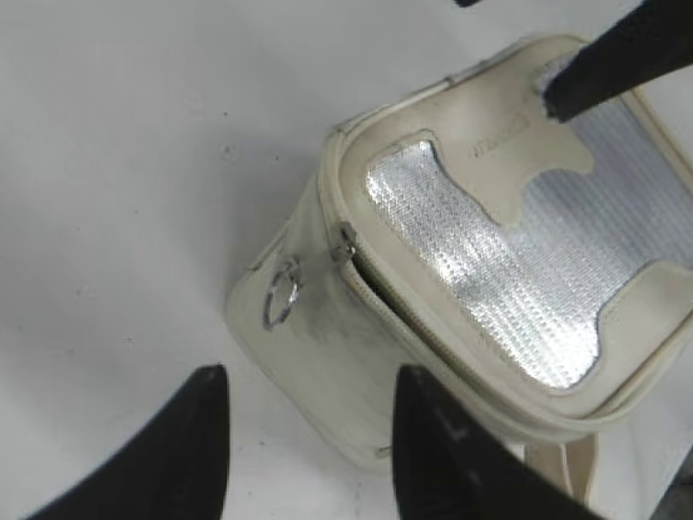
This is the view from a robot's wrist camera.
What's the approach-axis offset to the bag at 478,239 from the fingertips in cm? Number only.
11.6

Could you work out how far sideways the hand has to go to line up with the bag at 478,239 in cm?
6.3 to the right

